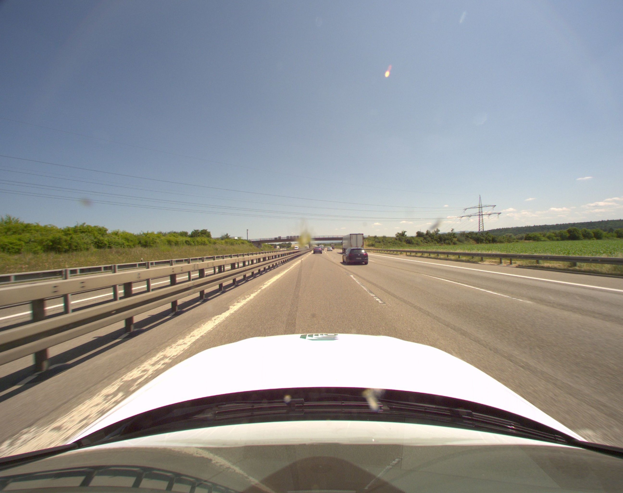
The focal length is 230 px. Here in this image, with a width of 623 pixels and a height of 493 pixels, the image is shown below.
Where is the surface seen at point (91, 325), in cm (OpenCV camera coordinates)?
(-304, 107, 315)

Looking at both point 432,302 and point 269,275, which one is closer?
point 432,302

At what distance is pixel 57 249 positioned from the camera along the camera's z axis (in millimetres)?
27211

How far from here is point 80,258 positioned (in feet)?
94.4

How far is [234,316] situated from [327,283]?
4.90m

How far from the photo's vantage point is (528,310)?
5.24 meters

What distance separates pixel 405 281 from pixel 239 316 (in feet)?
23.0

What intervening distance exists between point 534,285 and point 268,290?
30.9 ft

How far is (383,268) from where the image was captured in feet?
50.7

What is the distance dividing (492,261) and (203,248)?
61.7 metres

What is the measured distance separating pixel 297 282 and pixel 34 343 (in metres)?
7.81

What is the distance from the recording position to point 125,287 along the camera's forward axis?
4.29 m

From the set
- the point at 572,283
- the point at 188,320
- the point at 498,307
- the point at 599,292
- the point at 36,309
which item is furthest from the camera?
the point at 572,283

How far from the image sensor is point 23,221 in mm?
26771

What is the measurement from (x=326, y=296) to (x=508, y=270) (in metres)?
11.9

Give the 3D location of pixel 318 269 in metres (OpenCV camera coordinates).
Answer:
(0.15, 1.61, 15.96)

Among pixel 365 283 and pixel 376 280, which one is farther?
pixel 376 280

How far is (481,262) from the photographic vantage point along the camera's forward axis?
1856 cm

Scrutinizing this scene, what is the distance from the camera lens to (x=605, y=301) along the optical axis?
5.79 m

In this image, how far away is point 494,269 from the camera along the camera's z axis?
45.2 ft

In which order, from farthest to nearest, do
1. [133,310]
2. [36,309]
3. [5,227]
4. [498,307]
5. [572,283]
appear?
1. [5,227]
2. [572,283]
3. [498,307]
4. [133,310]
5. [36,309]

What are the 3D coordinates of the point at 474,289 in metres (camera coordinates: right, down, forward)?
(5.24, 1.45, 7.71)
